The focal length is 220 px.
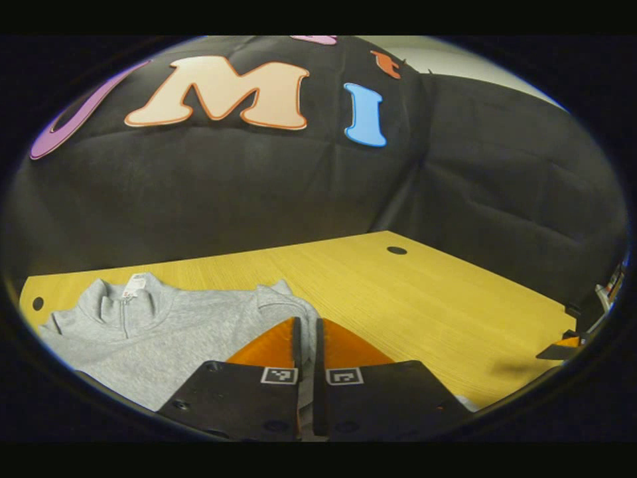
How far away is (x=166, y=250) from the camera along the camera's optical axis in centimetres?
35.4

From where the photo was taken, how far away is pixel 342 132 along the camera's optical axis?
1.438 feet

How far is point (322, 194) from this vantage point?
488 millimetres

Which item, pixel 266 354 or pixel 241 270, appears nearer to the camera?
pixel 266 354

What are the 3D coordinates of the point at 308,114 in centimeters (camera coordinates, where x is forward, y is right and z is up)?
(39.4, -2.1, 31.2)

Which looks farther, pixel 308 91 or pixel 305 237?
pixel 305 237

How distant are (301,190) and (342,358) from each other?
42.7 cm

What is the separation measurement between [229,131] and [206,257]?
1.011 ft

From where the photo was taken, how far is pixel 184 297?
0.24 m

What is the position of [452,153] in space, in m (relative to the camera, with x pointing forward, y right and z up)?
(0.562, 0.455, 0.333)

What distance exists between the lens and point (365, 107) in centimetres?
43.4

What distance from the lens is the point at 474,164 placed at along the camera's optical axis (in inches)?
22.89

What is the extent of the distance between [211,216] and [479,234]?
3.194ft

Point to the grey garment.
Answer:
(188, 332)

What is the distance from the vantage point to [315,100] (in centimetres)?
38.3

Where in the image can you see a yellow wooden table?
(420,299)

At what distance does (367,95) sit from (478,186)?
559 millimetres

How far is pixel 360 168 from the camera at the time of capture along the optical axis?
0.52 meters

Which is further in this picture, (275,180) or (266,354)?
(275,180)
